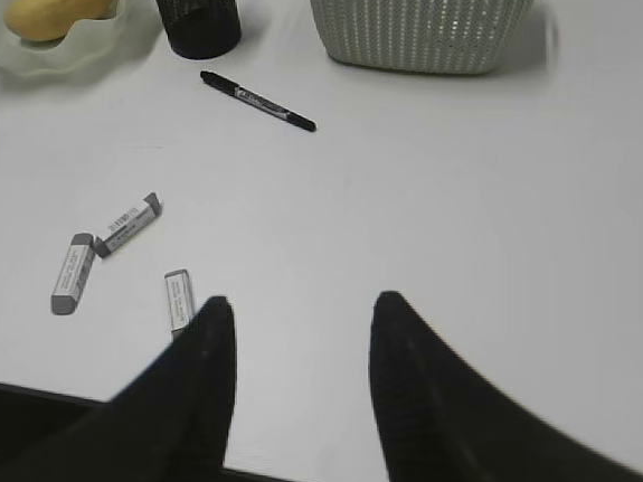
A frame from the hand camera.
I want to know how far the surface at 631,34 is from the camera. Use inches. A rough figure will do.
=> 21
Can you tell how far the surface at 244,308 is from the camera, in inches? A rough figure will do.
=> 15
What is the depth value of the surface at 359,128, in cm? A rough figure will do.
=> 48
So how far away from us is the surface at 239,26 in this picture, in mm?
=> 562
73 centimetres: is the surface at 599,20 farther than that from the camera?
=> nope
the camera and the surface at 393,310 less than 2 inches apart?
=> nope
